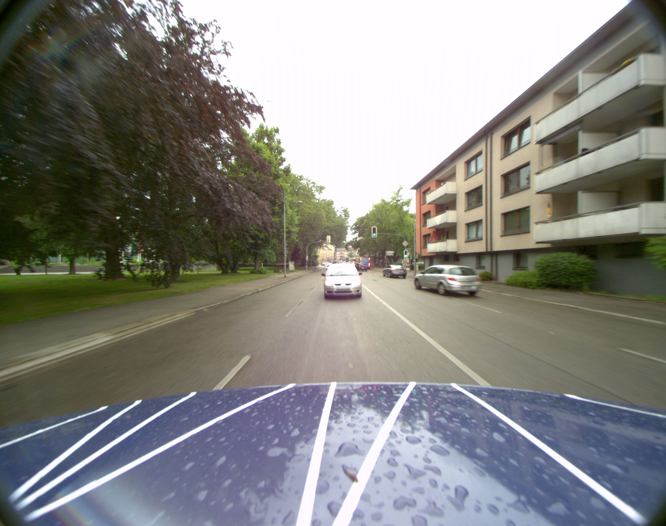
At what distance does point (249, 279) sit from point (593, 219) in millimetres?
22645

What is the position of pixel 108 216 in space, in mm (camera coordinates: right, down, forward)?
(-5911, -1286, 6109)

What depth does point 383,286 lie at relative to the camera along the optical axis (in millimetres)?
16169

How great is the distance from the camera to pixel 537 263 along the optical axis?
12743 millimetres

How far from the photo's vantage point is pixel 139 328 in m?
5.89

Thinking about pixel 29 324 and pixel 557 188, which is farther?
pixel 557 188

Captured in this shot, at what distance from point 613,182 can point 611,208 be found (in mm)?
1278

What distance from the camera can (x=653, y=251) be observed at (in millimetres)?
8090

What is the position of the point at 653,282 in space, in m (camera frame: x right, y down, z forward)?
(12.74, 0.68, 9.34)

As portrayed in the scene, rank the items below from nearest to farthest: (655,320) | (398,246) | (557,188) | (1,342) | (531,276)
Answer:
(1,342) → (655,320) → (557,188) → (531,276) → (398,246)

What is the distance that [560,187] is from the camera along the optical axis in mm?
11715

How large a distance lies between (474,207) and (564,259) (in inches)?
390

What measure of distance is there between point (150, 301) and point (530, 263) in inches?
825

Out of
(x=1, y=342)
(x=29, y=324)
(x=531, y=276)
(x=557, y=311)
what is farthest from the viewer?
(x=531, y=276)

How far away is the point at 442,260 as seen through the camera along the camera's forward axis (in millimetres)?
25909

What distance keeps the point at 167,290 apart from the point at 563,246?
21.6m

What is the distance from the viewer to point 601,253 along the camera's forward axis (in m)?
11.1

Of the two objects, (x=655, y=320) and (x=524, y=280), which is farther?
(x=524, y=280)

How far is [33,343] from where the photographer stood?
4742mm

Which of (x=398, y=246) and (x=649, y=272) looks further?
(x=398, y=246)

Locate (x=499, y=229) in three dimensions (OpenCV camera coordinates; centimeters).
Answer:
(1196, -259, 1698)

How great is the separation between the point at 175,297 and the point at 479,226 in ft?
72.7

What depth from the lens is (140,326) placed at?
19.8 feet
